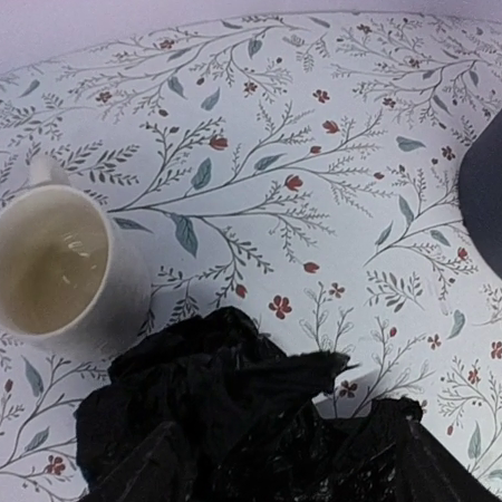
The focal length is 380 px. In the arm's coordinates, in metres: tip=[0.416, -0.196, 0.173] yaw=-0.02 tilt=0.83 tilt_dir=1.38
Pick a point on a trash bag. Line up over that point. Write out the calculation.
Trash bag: at (205, 432)
Where the gripper would land: (246, 409)
Gap right in the image ≈ -0.024 m
Gap up in the image ≈ -0.002 m
Image right, in the arm's axes = (cos(yaw), sin(yaw)) = (cos(-0.02), sin(-0.02)) = (1.000, -0.020)
Image up, in the arm's axes = (-sin(yaw), cos(yaw)) = (0.020, 1.000)
Move = gap right × image right + gap up × image up = -0.024 × (1.000, -0.020) + (-0.002) × (0.020, 1.000) = (-0.024, -0.002) m
Goal = tip + move = (0.416, -0.196) + (-0.024, -0.002) = (0.392, -0.198) m
Distance to move = √((-0.024)² + (-0.002)²) = 0.024 m
Lined up before moving (within 0.02 m)? 0.024 ≥ 0.02, so no
